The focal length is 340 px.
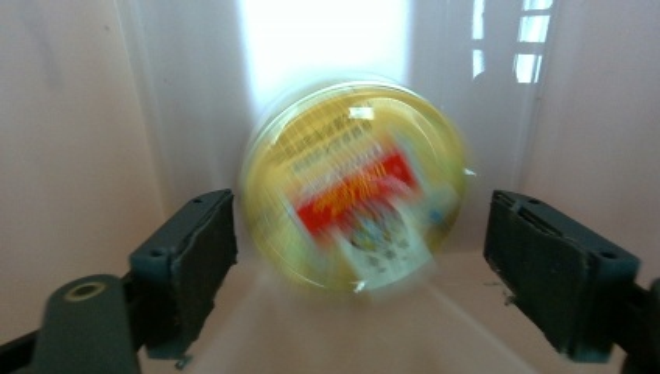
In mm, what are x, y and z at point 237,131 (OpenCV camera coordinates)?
(-34, -20, 125)

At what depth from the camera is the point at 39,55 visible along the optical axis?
0.113m

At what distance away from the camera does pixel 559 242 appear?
62 mm

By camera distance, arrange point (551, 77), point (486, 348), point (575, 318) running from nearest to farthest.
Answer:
point (575, 318)
point (486, 348)
point (551, 77)

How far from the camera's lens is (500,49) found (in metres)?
0.117

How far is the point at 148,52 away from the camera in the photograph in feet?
0.373

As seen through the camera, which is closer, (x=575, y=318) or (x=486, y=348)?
(x=575, y=318)

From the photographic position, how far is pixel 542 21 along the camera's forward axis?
114mm

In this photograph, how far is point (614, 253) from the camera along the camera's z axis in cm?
5.6

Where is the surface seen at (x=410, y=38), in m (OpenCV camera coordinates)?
(0.028, -0.051, 0.116)

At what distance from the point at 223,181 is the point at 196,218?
0.059 meters

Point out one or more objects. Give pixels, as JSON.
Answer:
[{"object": "round yellow tin", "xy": [355, 186]}]

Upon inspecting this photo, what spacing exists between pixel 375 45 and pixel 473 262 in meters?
0.094

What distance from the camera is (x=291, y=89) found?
120 mm

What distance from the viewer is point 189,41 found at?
113mm

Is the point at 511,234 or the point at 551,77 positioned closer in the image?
the point at 511,234

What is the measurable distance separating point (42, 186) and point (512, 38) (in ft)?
0.599

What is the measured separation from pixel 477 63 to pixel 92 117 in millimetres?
139
